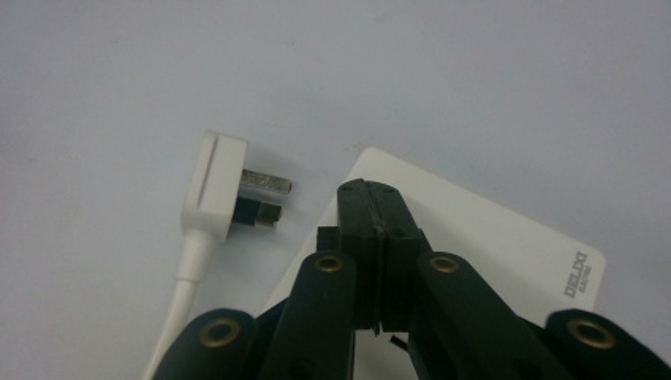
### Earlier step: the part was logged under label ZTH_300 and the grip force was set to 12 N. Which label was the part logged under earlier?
ZTH_300

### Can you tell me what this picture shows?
A dark robot gripper hovers over a white DELIXI panel, with a white power plug and its cord lying beside it on a pale surface.

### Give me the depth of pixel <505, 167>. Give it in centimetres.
~14 cm

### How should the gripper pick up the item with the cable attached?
Grip it by its white plastic body rather than pulling on the cable or the metal prongs.

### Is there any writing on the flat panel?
Yes, there is.

